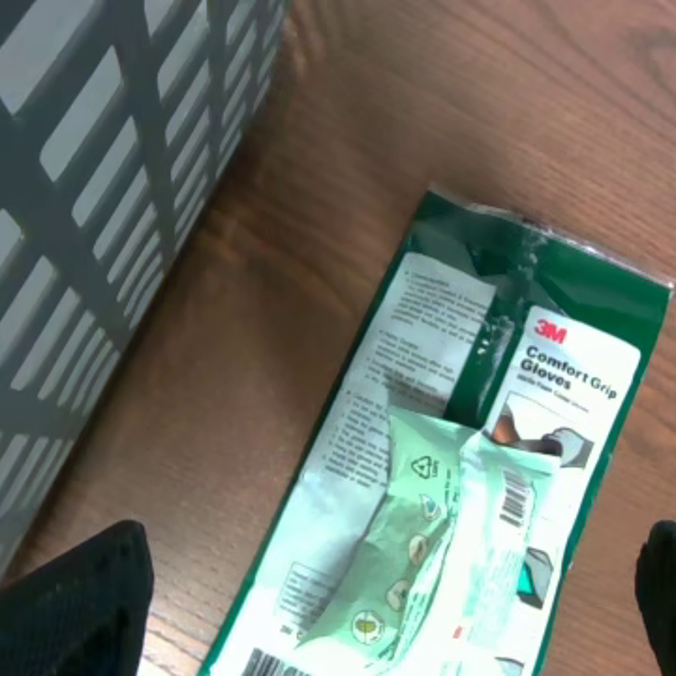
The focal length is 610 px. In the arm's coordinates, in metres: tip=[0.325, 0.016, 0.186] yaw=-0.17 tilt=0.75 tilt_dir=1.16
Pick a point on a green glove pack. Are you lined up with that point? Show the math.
Green glove pack: pixel (496, 363)
Where the gripper would land, going straight down: (295, 522)
Gap right in the picture: about 0.091 m
Gap up in the picture: about 0.074 m
Picture right, in the arm's axes = (cos(yaw), sin(yaw)) = (cos(-0.17), sin(-0.17)) = (0.986, -0.169)
Picture up, in the arm's axes = (-sin(yaw), cos(yaw)) = (0.169, 0.986)
Move = gap right * picture right + gap up * picture up = 0.091 * (0.986, -0.169) + 0.074 * (0.169, 0.986) = (0.102, 0.058) m
Target = tip + move = (0.325, 0.016) + (0.102, 0.058) = (0.427, 0.074) m
Length of the move = sqrt(0.102^2 + 0.058^2) = 0.117 m
Lined up (within 0.02 m)? 0.117 >= 0.02, so no
